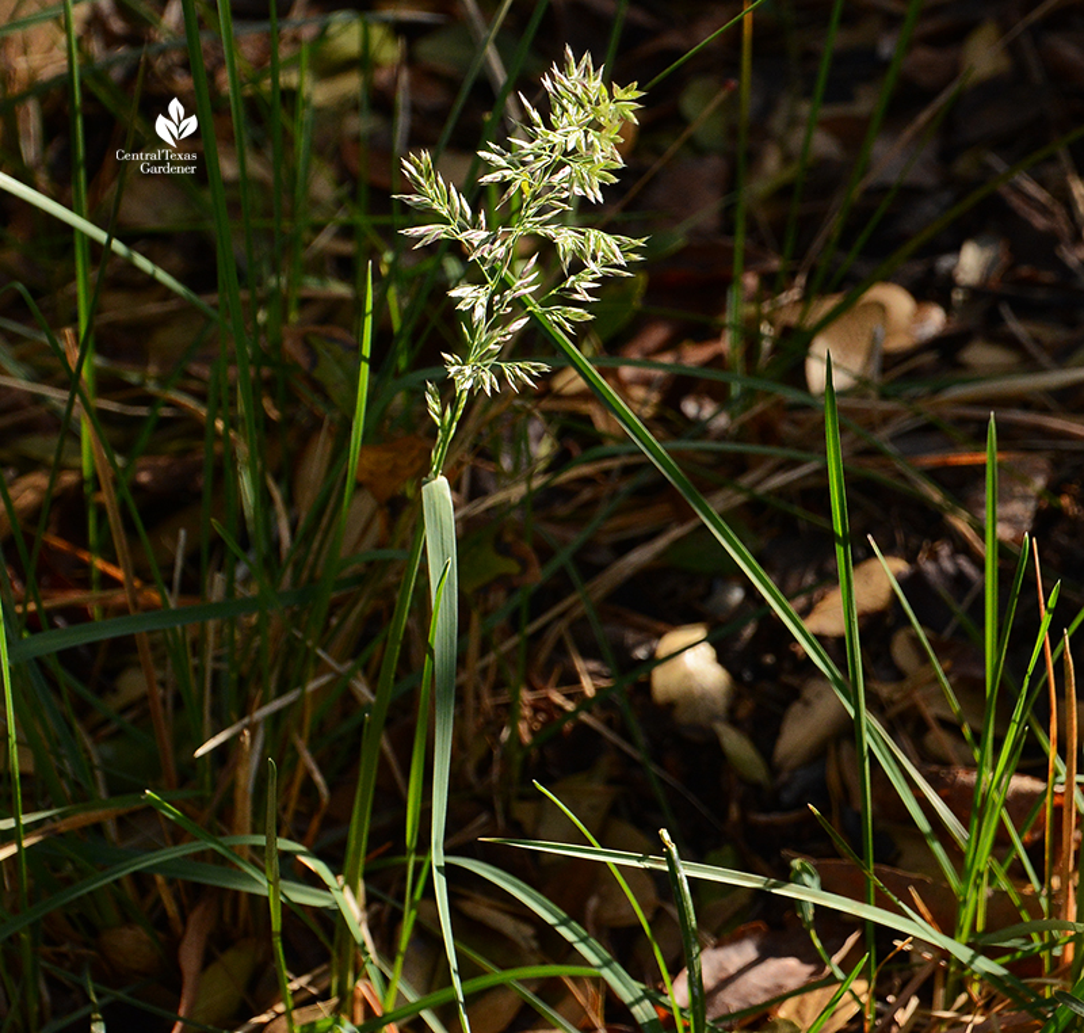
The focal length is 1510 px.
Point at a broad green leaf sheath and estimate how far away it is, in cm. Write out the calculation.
Position in the image: (442, 686)
Endpoints: (438, 475), (466, 1028)
Span in pixels = √((466 - 438)² + (1028 - 475)²) = 554 px
True span ≈ 10.7 cm
Depth = focal length · true span / span in pixels = 1510 · 10.7 / 554 = 29.2 cm
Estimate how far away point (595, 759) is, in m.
0.43
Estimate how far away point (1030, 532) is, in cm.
45.5
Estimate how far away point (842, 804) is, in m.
0.41
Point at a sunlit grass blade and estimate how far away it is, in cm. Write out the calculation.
Position in the image: (851, 641)
Endpoints: (829, 354), (873, 983)
Span in pixels = √((873 - 829)² + (983 - 354)²) = 631 px
True span ≈ 12.8 cm
Depth = focal length · true span / span in pixels = 1510 · 12.8 / 631 = 30.6 cm
